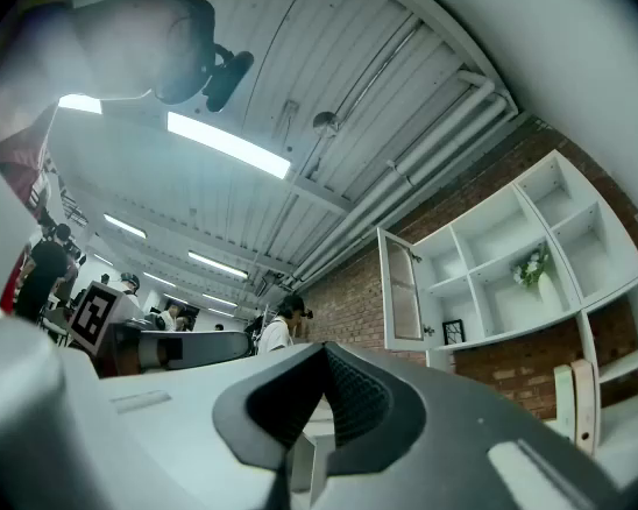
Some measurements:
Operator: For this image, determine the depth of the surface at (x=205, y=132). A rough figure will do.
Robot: Around 112 centimeters.
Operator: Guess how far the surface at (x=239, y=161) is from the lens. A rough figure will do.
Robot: Around 136 centimeters.
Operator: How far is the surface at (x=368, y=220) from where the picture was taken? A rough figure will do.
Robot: Around 174 centimeters.
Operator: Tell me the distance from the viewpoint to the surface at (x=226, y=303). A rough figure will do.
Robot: Around 425 centimeters.
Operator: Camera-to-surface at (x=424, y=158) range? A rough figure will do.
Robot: Around 116 centimeters.
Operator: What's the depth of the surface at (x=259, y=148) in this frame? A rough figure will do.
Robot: Around 125 centimeters.
